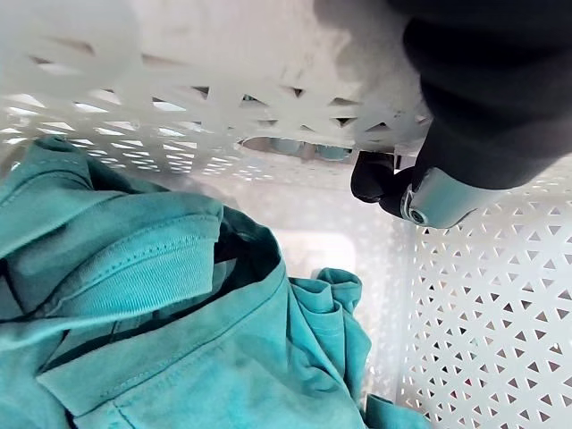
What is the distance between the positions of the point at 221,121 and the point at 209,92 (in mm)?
17

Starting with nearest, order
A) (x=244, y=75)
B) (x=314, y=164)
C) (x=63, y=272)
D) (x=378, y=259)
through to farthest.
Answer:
1. (x=244, y=75)
2. (x=63, y=272)
3. (x=314, y=164)
4. (x=378, y=259)

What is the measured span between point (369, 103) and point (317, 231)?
16.6 centimetres

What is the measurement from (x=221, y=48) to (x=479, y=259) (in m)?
0.24

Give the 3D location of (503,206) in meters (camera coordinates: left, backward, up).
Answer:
(-0.150, -0.192, 0.011)

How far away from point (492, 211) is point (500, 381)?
0.12 metres

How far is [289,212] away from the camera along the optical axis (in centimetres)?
21.2

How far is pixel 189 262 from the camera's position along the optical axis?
9.6 cm

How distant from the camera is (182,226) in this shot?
0.10m

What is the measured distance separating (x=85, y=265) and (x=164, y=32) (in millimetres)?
73

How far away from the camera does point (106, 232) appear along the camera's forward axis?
0.281ft

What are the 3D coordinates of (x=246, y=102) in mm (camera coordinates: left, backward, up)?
(11, -63, 28)

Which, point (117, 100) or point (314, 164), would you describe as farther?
point (314, 164)

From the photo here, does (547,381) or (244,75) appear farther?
(547,381)

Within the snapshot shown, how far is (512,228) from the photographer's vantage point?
192 mm

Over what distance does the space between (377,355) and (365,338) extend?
85mm

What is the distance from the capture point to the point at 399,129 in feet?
0.24

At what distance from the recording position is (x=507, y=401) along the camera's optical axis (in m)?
0.19

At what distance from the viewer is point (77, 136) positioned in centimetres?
9.2

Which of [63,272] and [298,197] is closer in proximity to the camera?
[63,272]

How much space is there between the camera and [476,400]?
8.25 inches

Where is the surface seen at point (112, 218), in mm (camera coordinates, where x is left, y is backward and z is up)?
(58, -86, 1)

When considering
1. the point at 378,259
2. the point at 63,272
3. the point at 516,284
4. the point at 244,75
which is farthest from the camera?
the point at 378,259
